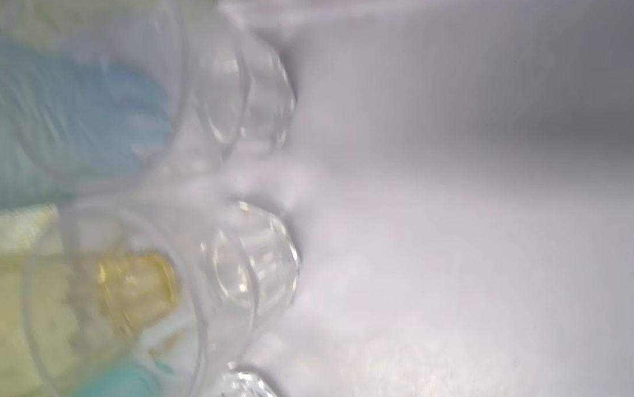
> Find the distance between the surface at (82, 356) and the surface at (519, 117). Report lengths in millimetres. Roughly is fine.
214 millimetres.
> Find the distance between the surface at (299, 124) and the camera. Report lengths in millimetres. Roughly is fine.
218 millimetres.
> How much distance separates the camera from the surface at (624, 90)? Report lengths in millimetres. Roughly is fine.
152 millimetres.
> Estimate the distance between the camera and the surface at (336, 25). Report lengths in millimetres. Roughly is fine.
205 millimetres.
> Measured from the camera, is the surface at (272, 17) farther than the surface at (527, 265)?
Yes.
> What's the camera's distance to the surface at (519, 117)? Report lengths in millimetres. Roughly is fine.
170 millimetres.
> Need depth of the surface at (82, 356) from the camera. Report lengths in millimetres. Roughly is fine.
181 millimetres.
